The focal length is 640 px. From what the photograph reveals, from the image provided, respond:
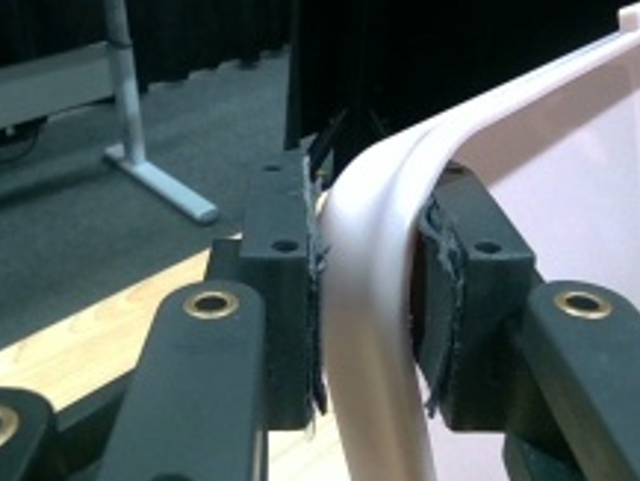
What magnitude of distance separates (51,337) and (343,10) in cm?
114.5

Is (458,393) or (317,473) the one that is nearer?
(458,393)

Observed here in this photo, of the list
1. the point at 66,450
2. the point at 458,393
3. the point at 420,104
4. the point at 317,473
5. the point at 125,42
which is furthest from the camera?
the point at 125,42

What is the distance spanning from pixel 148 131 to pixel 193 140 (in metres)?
0.17

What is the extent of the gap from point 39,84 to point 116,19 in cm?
25.5

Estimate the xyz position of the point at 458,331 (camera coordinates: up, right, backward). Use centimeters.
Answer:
(-1.2, 1.8, -8.5)

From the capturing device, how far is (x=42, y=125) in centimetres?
210.1

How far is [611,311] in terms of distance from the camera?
0.248ft

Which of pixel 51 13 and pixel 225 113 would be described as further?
pixel 225 113

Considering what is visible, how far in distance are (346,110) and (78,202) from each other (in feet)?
2.62

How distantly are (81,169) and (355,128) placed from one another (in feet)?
2.88

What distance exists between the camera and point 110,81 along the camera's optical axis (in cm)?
172.5

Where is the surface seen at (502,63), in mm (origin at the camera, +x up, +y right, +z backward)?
(357, 368, -1281)

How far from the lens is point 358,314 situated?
9.6cm

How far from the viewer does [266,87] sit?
8.080 ft

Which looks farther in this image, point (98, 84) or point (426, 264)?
point (98, 84)

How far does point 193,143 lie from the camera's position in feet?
6.78

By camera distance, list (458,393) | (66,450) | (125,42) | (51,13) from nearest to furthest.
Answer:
1. (66,450)
2. (458,393)
3. (125,42)
4. (51,13)

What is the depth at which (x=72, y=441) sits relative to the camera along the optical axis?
0.07m

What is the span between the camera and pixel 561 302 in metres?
0.08

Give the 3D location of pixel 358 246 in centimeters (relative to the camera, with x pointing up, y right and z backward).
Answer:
(-0.1, 0.6, -9.7)

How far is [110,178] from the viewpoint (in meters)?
1.87
